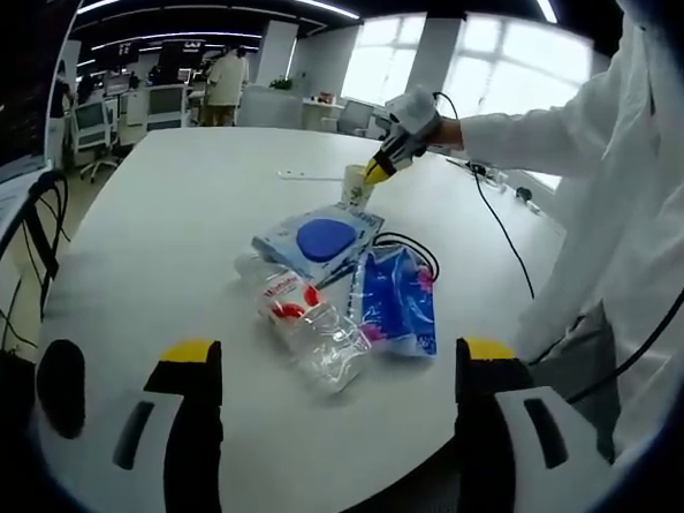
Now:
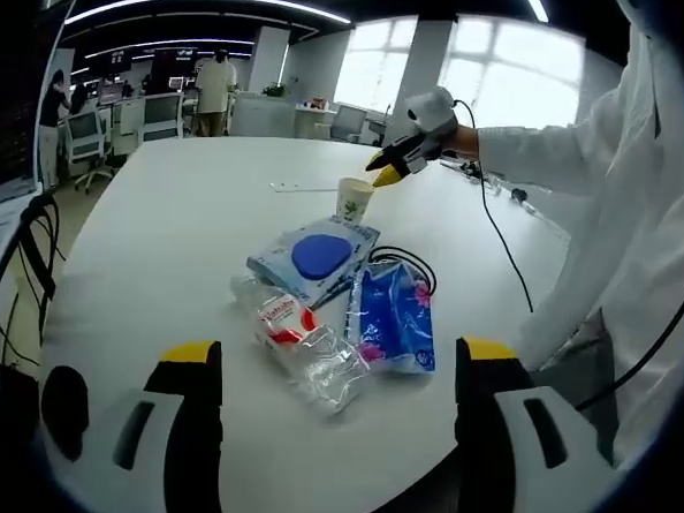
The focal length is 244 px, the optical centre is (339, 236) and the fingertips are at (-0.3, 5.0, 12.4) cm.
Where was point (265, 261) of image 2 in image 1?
[270, 241]
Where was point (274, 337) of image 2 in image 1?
[276, 311]
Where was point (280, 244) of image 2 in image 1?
[285, 228]
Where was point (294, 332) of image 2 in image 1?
[296, 307]
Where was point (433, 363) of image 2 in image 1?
[434, 347]
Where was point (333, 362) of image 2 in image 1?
[335, 338]
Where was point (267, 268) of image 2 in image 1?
[272, 247]
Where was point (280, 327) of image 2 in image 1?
[283, 302]
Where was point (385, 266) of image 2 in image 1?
[388, 250]
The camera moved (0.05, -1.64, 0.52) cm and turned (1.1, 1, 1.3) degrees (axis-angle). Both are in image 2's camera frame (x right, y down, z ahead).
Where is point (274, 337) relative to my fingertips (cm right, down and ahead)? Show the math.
Match in image 1: (276, 311)
Lens distortion: too large to triangulate
Estimated depth ≈ 19.4 cm
Right of the camera ≈ -5.7 cm
Down from the camera ≈ 8.8 cm
From the fingertips = (right, down, depth) − fingertips = (-5.7, 8.8, 19.4) − (-0.3, 5.0, 12.4) = (-5.4, 3.8, 7.0) cm
Between the fingers? no
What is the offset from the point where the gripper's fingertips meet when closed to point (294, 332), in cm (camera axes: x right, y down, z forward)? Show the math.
Match in image 1: (296, 307)
Lens distortion: too large to triangulate
Estimated depth ≈ 19.5 cm
Right of the camera ≈ -3.9 cm
Down from the camera ≈ 8.3 cm
From the fingertips = (right, down, depth) − fingertips = (-3.9, 8.3, 19.5) − (-0.3, 5.0, 12.4) = (-3.6, 3.3, 7.1) cm
Between the fingers? no
